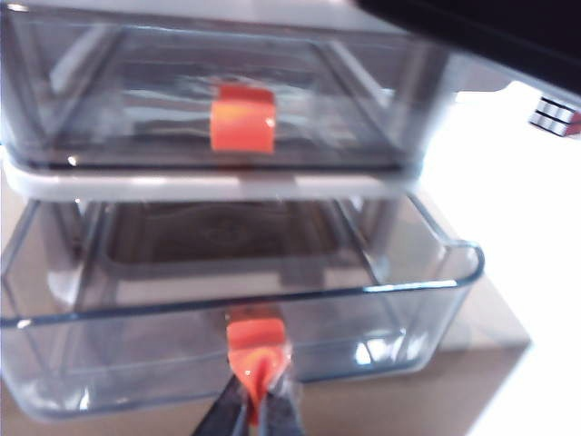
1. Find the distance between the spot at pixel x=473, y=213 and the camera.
16.1 inches.
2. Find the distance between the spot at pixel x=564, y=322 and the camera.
11.7 inches.
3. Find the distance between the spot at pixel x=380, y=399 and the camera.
6.6 inches.
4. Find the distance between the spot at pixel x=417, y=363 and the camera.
5.8 inches.
